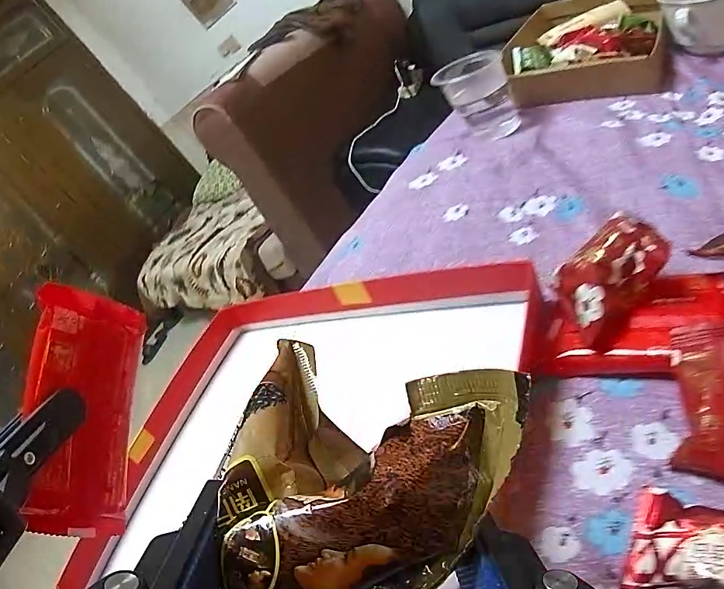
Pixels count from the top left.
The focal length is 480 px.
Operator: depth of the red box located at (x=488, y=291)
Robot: about 26.7 centimeters
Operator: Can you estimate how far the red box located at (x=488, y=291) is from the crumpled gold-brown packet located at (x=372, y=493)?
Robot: about 19.7 centimeters
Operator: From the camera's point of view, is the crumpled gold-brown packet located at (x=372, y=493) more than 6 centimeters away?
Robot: yes
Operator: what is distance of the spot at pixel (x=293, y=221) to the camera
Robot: about 143.9 centimeters
